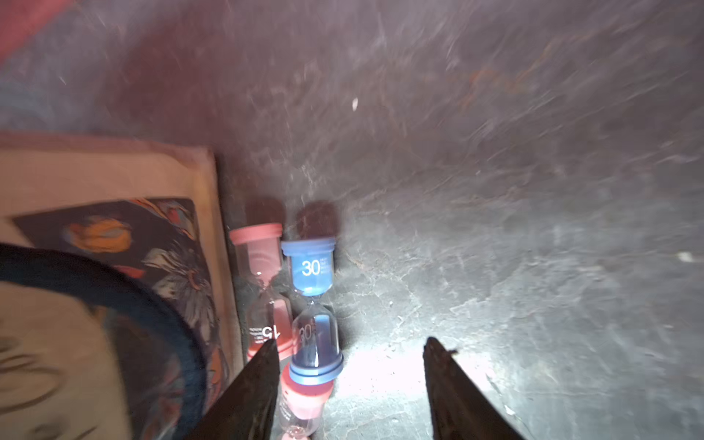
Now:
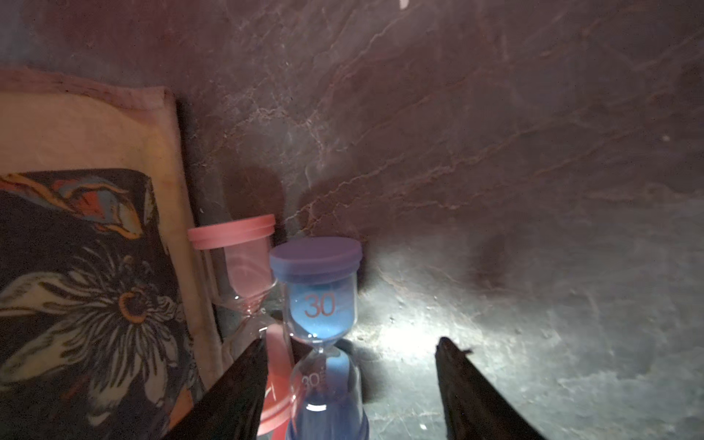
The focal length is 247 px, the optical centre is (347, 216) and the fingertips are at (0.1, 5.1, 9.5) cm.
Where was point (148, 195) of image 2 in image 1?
[195, 215]
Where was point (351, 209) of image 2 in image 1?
[329, 218]
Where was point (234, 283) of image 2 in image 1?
[254, 268]
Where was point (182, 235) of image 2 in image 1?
[213, 244]
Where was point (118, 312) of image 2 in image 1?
[189, 280]
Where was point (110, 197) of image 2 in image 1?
[182, 214]
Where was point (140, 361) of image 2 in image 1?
[198, 313]
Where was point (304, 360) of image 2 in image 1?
[300, 315]
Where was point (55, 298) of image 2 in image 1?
[166, 263]
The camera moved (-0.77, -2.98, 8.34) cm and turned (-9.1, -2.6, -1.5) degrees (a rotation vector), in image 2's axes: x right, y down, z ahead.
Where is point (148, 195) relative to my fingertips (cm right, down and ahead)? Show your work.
Match in image 1: (195, 215)
Lens distortion: small
With the camera's turn undone = (195, 215) rotated by (9.1, 2.6, 1.5) degrees = (209, 172)
Parallax in x = 209 - 148 = 61 px
Pixels from centre = 209 - 347 = -138 px
Depth = (focal length * move right - pixels from centre * move ahead) / parallax = (247 * (-0.77) - (-138) * 8.34) / 61 = (-190.19 - (-1150.92)) / 61 = 960.73 / 61 = 15.7 cm
Right of the camera = (x - centre x) * depth / focal length = (148 - 347) * 15.7 / 247 = -12.6 cm
Down from the camera = (y - centre y) * depth / focal length = (195 - 216) * 15.7 / 247 = -1.3 cm
Offset = (right, down, depth) - fingertips = (-12.6, -1.3, 15.7) - (0.1, 5.1, 9.5) = (-12.7, -6.4, 6.2) cm
Would the fingertips close on that exact spot? no
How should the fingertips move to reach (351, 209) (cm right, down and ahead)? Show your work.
Match in image 1: (329, 218)
Lens distortion: small
With the camera's turn undone = (329, 218) rotated by (9.1, 2.6, 1.5) degrees = (341, 178)
Parallax in y = 178 - 209 = -31 px
Pixels from centre = 178 - 216 = -38 px
Depth = (focal length * move down - pixels from centre * move ahead) / parallax = (247 * (-2.98) - (-38) * 8.34) / (-31) = (-736.06 - (-316.92)) / (-31) = -419.14 / (-31) = 13.5 cm
Right of the camera = (x - centre x) * depth / focal length = (351 - 347) * 13.5 / 247 = 0.2 cm
Down from the camera = (y - centre y) * depth / focal length = (209 - 216) * 13.5 / 247 = -0.4 cm
Offset = (right, down, depth) - fingertips = (0.2, -0.4, 13.5) - (0.1, 5.1, 9.5) = (0.1, -5.5, 4.0) cm
Would the fingertips close on that exact spot? no
